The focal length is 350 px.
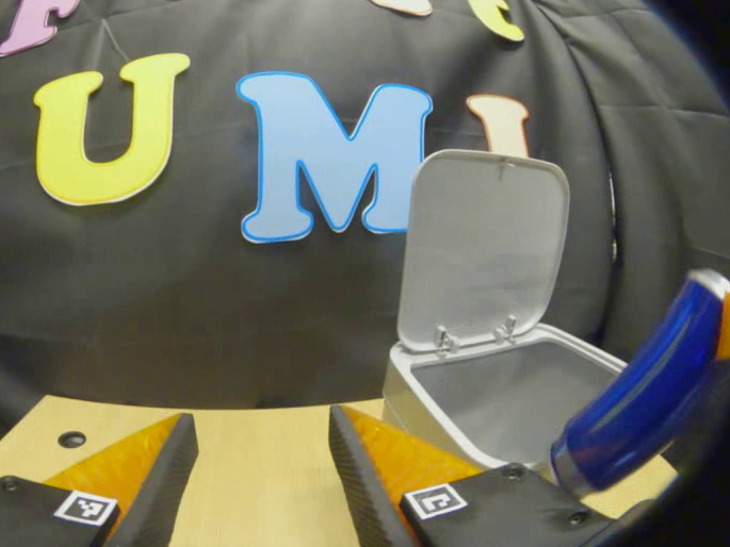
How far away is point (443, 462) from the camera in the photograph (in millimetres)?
106

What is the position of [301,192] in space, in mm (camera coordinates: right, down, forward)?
(-104, -158, 559)

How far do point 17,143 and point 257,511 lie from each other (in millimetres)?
862

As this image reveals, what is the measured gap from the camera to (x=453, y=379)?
346 millimetres

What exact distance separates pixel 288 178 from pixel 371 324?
1.121 ft

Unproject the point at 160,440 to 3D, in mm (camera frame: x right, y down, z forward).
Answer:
(-75, 78, 103)

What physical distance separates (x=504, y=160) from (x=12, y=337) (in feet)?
3.002

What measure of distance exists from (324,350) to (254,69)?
61.7 cm

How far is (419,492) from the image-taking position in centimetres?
8.2

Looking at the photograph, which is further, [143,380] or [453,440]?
[143,380]

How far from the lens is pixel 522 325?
1.277 feet

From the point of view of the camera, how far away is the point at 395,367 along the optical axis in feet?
0.957

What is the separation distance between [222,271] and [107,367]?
13.19 inches

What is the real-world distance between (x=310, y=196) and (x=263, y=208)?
84 mm

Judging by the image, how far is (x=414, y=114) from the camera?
60.2 centimetres

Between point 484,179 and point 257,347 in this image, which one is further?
point 257,347

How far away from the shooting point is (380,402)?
68.2 centimetres

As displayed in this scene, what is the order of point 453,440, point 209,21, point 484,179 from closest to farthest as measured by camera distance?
point 453,440
point 484,179
point 209,21

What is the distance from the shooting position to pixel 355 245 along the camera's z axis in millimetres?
610

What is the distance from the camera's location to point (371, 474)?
98 mm

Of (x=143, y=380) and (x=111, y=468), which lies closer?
(x=111, y=468)

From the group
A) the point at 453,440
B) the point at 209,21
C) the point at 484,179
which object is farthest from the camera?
the point at 209,21

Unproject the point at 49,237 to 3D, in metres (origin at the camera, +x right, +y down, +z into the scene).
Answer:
(-0.560, -0.074, 0.417)
